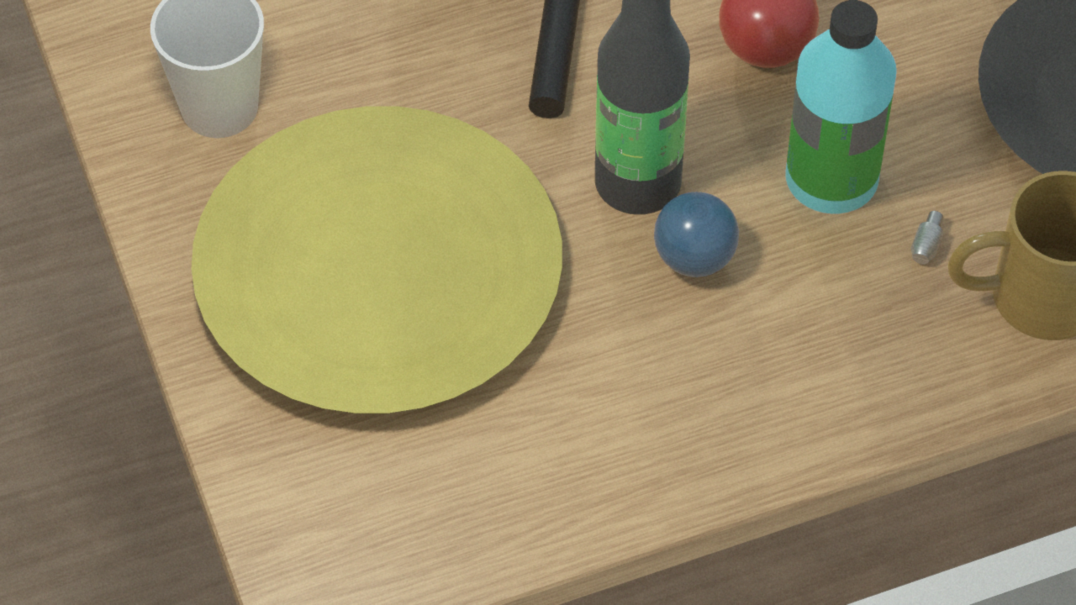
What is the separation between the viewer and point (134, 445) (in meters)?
2.703

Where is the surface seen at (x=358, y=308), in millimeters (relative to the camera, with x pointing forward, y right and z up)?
(1951, -120, -4)

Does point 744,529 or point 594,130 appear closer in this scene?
point 744,529

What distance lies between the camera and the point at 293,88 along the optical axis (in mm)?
2057

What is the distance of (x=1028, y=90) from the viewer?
6.715 feet

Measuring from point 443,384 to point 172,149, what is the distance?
0.278 meters

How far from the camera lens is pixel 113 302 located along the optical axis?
2.789m

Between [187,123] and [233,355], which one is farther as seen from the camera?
[187,123]

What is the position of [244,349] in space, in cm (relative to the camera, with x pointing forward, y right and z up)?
(191.7, -19.2, -3.1)

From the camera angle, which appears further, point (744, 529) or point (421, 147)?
point (421, 147)

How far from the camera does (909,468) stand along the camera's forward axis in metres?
1.891

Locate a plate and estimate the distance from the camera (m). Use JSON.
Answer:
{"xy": [377, 260], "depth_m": 1.972}

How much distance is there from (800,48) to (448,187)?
0.264 meters

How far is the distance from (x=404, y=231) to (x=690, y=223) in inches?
7.85

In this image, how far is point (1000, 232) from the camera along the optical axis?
1894 millimetres

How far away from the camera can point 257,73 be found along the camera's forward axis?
6.553ft

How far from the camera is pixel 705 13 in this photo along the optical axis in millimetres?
2093

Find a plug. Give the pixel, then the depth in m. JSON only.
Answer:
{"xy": [927, 238], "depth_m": 1.965}

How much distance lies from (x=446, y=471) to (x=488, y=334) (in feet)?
0.332
